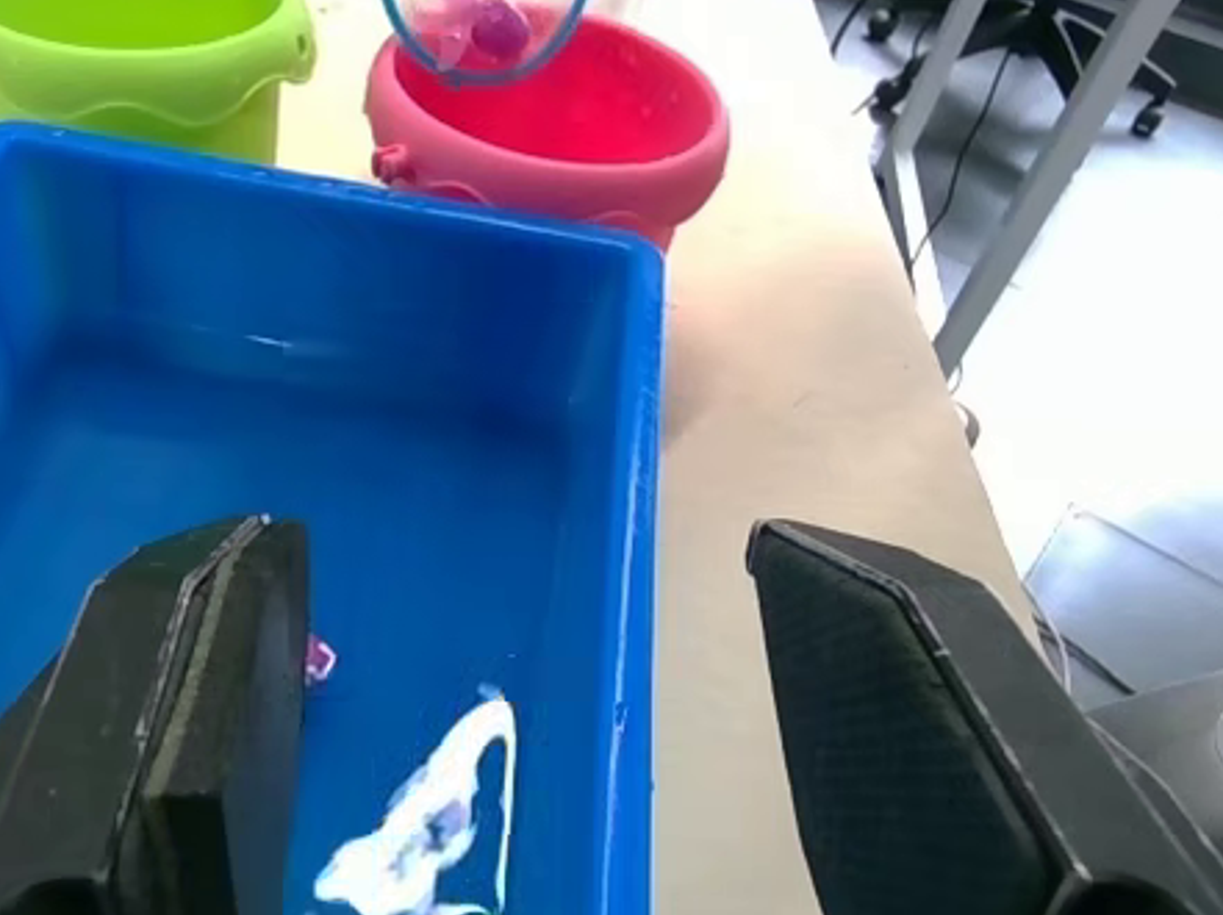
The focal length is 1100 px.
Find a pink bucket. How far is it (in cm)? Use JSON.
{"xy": [611, 134], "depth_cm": 37.3}
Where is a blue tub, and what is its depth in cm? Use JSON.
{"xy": [106, 347], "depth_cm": 32.9}
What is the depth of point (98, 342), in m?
0.328
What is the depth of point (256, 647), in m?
0.072
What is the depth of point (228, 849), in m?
0.061
